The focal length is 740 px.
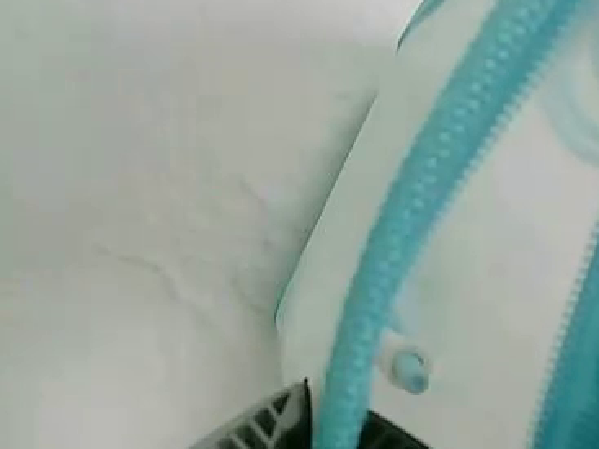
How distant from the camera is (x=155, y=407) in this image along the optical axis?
0.302 meters

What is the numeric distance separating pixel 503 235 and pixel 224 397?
13.1cm

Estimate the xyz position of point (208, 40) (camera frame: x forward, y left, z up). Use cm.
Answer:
(32.4, 3.9, 7.9)

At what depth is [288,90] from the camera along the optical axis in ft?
1.033

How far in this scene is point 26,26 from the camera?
33.8 cm

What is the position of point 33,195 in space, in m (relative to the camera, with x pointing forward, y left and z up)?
(0.324, 0.113, 0.012)

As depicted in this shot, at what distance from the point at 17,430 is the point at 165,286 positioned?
3.29 inches

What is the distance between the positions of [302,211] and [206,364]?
74 mm

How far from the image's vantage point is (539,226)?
0.293 metres

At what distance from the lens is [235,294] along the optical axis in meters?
0.305

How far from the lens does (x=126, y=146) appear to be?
322 millimetres

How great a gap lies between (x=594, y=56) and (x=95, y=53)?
207 mm

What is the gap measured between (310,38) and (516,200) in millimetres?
110

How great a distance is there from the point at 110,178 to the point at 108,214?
0.015 meters

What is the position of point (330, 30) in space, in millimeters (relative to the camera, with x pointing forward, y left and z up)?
(316, -13, 82)

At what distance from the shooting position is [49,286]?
31.7 centimetres

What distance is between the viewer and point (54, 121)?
32.9 cm

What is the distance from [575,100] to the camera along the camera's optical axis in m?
0.277
